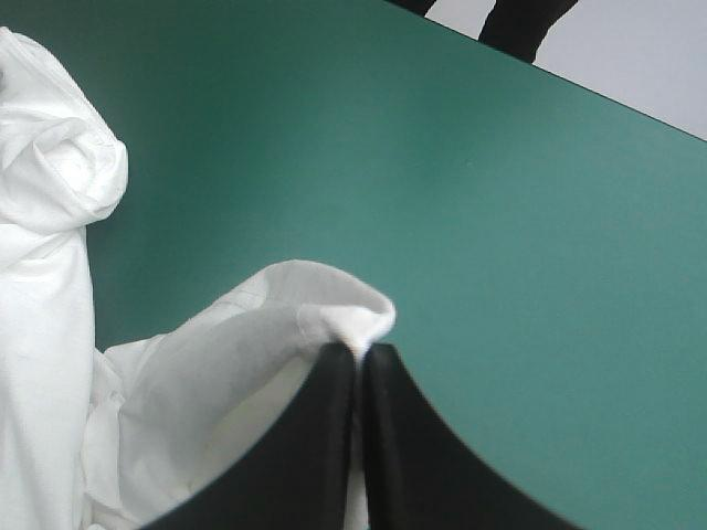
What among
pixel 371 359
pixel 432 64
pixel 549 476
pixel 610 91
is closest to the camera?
pixel 371 359

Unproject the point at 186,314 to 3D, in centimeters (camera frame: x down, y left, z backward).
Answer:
(5.4, 11.9, -39.1)

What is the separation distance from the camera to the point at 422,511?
62 millimetres

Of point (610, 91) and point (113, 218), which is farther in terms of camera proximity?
point (610, 91)

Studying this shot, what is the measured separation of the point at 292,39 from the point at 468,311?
0.298 m

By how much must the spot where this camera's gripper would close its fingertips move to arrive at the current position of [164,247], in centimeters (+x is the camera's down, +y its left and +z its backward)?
(-2.6, 14.2, -28.7)

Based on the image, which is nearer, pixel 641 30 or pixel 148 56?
pixel 148 56

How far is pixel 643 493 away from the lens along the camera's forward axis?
1.287ft

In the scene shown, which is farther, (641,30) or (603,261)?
(641,30)

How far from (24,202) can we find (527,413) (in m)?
0.399

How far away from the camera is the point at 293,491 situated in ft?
0.218

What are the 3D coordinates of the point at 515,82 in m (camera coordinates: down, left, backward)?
(-0.154, -0.160, -0.537)

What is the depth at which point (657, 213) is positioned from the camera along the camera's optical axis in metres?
0.497

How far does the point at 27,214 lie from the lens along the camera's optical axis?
15.71 inches

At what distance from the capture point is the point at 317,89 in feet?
1.622

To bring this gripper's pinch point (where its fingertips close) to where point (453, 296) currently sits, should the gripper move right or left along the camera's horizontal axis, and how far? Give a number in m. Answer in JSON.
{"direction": "right", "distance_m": 0.079}

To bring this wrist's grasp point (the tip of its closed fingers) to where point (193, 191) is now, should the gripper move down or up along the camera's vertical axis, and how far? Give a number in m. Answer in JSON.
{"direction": "up", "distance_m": 0.070}

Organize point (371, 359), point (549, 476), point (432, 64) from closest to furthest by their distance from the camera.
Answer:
point (371, 359), point (549, 476), point (432, 64)

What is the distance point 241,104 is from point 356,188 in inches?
4.92

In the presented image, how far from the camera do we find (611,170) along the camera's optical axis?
0.510 m

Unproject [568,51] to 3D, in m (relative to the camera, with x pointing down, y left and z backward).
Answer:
(-0.546, -0.627, -1.597)

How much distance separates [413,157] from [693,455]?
0.316 meters

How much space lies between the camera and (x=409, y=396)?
94mm

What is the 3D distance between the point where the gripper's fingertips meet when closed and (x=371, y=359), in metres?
0.017

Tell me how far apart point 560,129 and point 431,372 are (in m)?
0.273

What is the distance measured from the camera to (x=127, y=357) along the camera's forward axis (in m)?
0.364

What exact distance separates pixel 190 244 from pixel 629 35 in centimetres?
169.2
